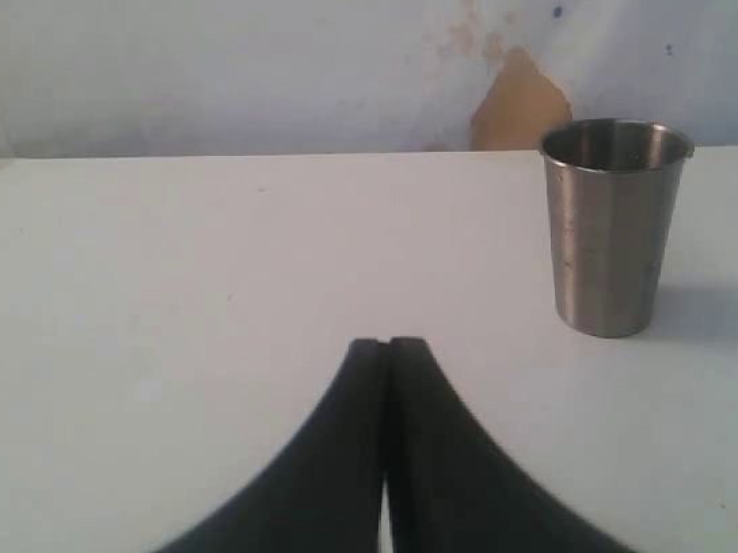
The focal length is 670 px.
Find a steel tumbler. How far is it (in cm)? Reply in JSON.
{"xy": [612, 228], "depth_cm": 38.9}
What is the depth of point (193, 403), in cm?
40.1
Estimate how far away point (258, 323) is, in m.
0.468
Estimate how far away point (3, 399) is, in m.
0.417
